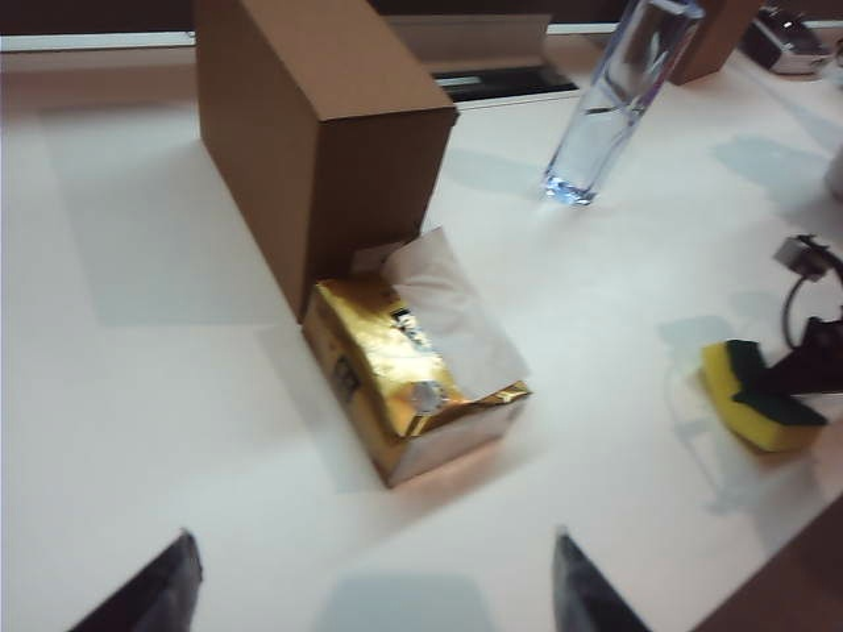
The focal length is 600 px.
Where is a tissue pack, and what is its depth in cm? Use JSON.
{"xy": [408, 408], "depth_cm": 35.5}
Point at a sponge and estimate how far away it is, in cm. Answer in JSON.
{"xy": [773, 421], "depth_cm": 45.9}
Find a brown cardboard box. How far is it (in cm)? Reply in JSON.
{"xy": [326, 124], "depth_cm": 32.1}
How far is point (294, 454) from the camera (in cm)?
37.8
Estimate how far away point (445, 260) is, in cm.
43.9
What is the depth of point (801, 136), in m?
0.94
